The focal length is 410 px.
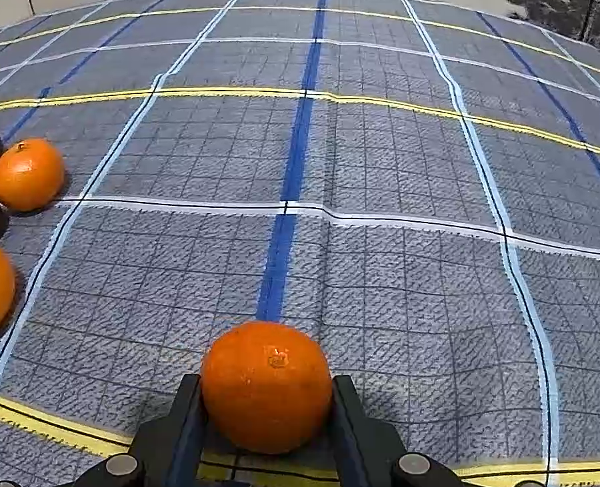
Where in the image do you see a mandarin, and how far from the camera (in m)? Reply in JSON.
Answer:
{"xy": [267, 386], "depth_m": 0.097}

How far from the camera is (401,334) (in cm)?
14.1

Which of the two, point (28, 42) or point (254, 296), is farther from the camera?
point (28, 42)

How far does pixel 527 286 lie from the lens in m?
0.157

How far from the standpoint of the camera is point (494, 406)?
122 mm

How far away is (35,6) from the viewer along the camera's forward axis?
0.902 metres

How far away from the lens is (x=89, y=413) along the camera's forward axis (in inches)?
4.59

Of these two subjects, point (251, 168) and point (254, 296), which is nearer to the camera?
point (254, 296)

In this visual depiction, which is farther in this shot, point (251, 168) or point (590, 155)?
point (590, 155)

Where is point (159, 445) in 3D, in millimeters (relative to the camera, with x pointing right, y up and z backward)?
(-30, -44, -78)

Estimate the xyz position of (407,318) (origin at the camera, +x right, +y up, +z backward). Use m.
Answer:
(0.040, -0.027, -0.145)

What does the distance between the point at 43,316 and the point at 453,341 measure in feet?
0.527

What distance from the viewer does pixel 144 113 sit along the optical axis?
0.241m

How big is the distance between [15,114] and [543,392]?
0.375 m

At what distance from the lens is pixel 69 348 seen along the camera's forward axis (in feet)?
0.433

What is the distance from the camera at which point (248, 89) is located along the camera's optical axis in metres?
0.257

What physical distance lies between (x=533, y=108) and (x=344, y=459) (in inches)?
11.72

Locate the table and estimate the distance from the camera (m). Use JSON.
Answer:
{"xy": [402, 263], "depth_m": 0.162}

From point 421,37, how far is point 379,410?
13.91 inches
